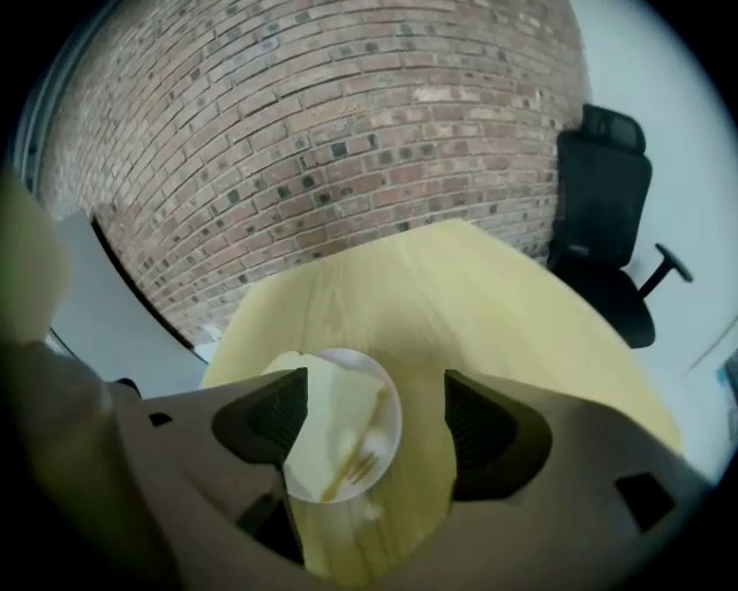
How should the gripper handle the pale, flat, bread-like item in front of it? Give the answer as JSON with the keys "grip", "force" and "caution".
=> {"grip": "close the jaws on two opposite edges", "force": "light", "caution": "it may be soft, so avoid squashing it or knocking what is underneath"}
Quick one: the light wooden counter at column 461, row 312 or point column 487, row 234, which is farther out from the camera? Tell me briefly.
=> Point column 487, row 234 is deeper.
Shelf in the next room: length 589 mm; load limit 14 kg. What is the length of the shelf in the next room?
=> The shelf in the next room is 589 mm long.
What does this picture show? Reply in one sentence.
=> A gripper's jaws are held over a pale wooden table where a slice of bread or something like it sits on a white plate, with a brick wall and a black office chair behind.
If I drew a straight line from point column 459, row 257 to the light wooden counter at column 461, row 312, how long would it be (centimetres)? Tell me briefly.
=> Straight line: 13.1 cm.
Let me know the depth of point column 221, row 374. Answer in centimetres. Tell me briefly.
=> It's about 23.0 cm away.
